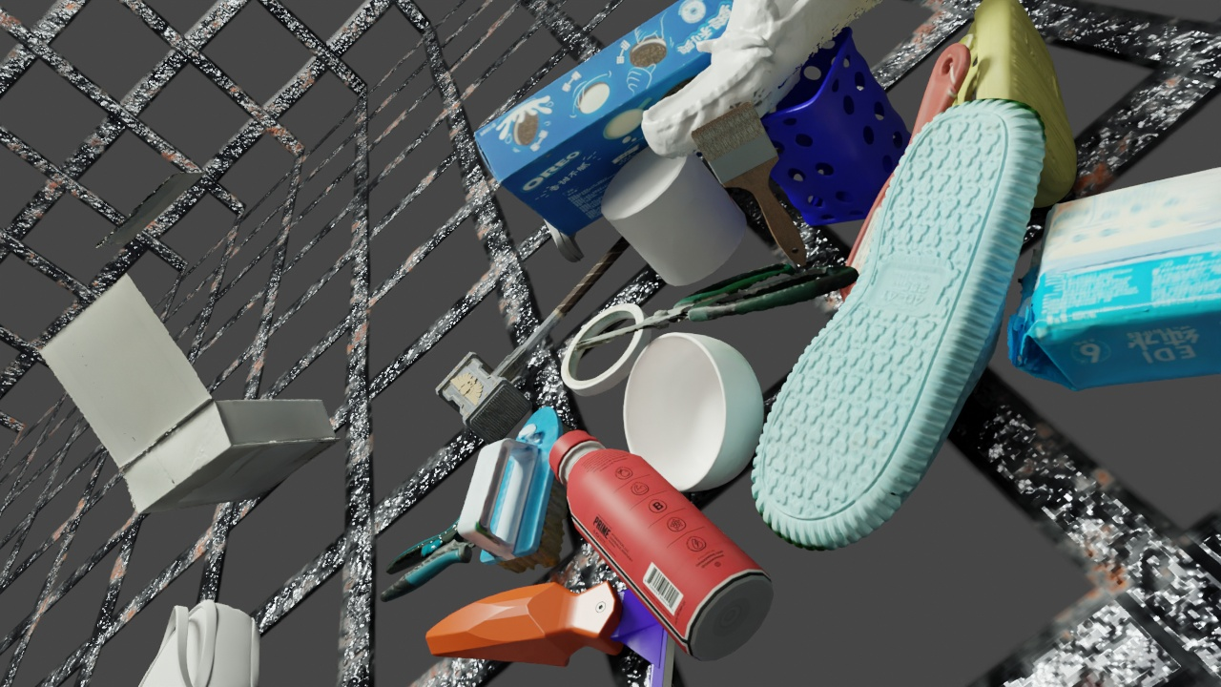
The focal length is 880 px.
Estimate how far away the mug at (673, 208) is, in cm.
76.6
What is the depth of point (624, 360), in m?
0.76
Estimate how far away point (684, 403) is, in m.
0.55
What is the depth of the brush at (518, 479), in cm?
67.2
